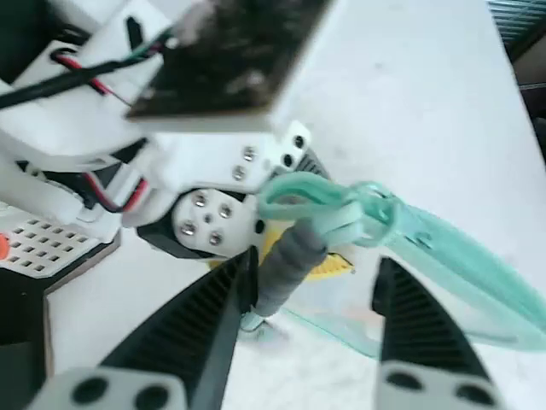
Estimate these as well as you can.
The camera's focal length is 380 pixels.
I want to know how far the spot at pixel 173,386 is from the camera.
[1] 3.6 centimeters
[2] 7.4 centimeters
2
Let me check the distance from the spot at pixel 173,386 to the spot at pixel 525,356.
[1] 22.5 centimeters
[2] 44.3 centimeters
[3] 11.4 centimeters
2
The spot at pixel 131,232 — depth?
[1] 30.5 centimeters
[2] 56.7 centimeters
1
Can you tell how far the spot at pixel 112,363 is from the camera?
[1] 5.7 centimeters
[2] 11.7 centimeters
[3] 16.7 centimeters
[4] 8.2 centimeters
4
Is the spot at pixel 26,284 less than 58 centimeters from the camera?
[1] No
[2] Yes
2
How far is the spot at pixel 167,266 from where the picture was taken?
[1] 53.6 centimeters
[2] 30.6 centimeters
2
